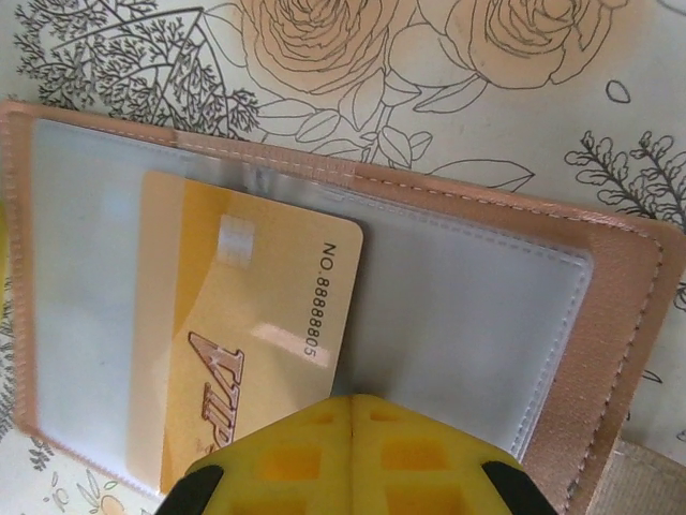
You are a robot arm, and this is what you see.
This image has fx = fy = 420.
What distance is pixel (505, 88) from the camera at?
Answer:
7.6 centimeters
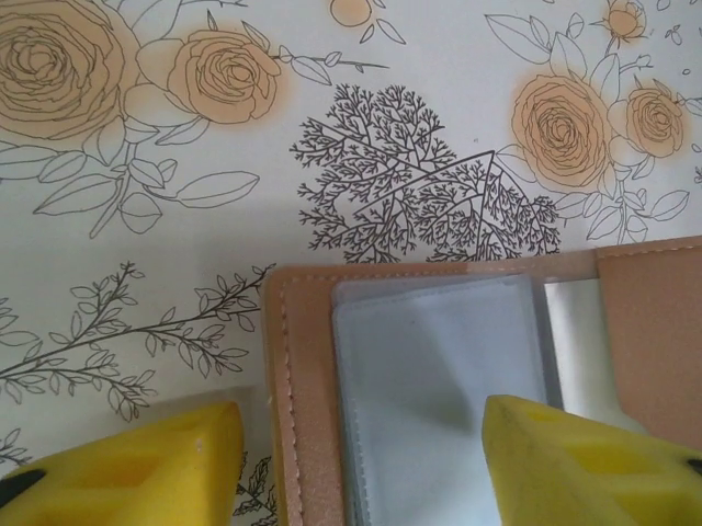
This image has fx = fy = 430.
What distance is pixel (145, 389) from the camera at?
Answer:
9.7 centimeters
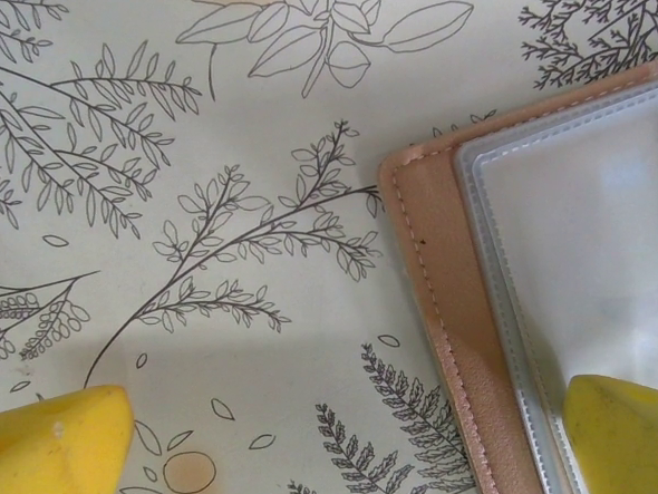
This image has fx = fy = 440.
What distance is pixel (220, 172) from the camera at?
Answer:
9.8 centimeters
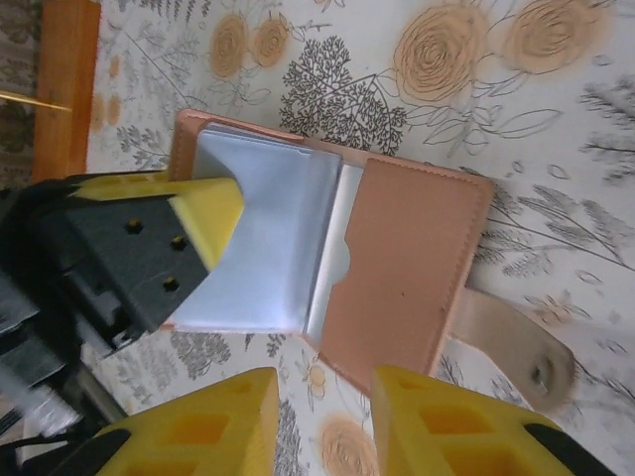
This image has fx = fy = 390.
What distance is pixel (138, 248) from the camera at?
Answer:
14.0 centimeters
